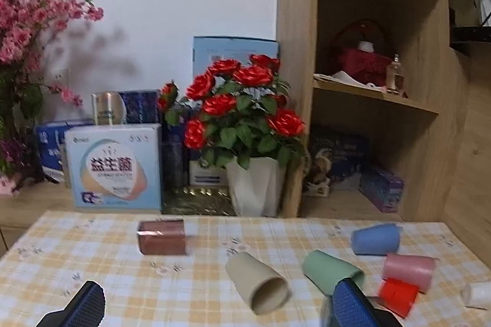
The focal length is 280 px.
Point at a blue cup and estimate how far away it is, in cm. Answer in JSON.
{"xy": [381, 240], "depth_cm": 54.3}
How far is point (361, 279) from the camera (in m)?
0.437
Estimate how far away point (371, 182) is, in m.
0.899
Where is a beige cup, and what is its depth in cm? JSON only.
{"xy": [248, 271], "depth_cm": 43.8}
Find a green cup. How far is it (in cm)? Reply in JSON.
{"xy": [325, 269], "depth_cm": 45.0}
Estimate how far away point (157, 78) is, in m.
0.916
